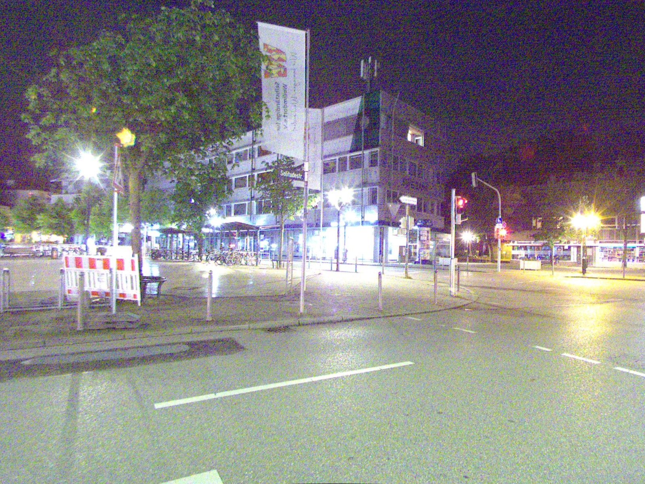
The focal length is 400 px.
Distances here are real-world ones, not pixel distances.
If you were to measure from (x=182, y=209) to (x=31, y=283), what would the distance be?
17832 millimetres

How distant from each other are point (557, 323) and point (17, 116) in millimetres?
11535

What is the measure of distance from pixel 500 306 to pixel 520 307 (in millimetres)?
524

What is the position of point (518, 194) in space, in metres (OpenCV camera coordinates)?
(26.51, -6.15, 52.75)

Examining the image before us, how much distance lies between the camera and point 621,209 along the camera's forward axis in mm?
39207

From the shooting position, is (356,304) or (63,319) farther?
(356,304)

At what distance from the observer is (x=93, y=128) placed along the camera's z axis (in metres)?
8.87

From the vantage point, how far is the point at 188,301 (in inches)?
362

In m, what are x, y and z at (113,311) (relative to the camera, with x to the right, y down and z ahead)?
(-4.23, 1.35, 8.24)

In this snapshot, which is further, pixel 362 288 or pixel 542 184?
pixel 542 184

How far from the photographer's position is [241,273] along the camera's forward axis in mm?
17432

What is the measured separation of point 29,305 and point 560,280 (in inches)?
810

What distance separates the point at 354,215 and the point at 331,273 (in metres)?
21.7

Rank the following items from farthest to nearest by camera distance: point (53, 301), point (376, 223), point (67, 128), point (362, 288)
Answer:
point (376, 223) → point (362, 288) → point (67, 128) → point (53, 301)

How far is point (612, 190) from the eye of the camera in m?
37.7

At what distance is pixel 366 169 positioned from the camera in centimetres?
3876

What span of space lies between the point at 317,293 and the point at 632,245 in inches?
1923

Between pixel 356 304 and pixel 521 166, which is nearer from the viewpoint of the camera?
pixel 356 304

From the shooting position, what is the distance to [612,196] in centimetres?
3684

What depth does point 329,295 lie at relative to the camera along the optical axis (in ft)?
36.7

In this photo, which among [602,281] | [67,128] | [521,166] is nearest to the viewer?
[67,128]

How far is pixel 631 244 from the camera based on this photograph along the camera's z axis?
146 feet

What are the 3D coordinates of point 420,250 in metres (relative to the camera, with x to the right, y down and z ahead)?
(9.33, 0.79, 37.35)
